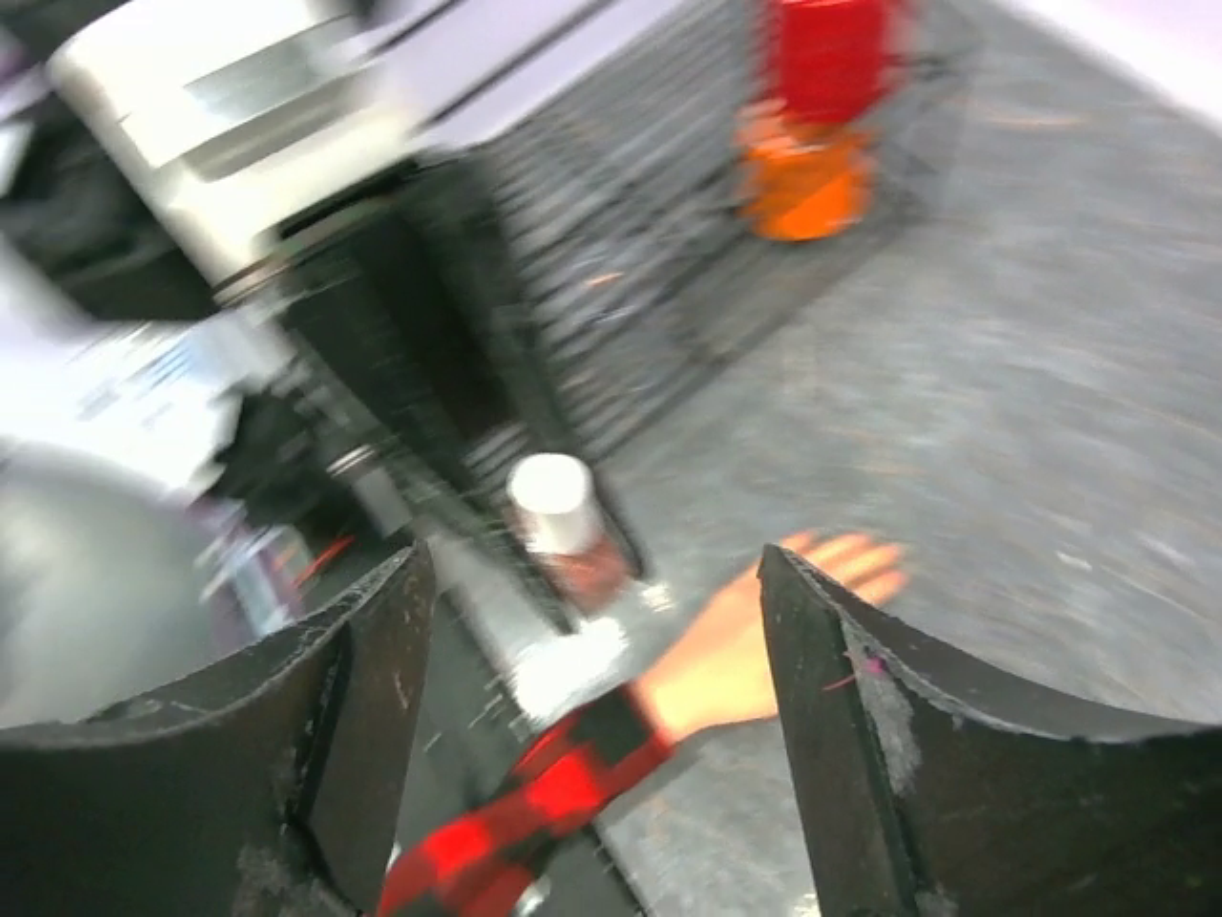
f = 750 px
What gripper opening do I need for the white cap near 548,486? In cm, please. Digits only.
2
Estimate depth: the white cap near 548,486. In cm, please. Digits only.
18
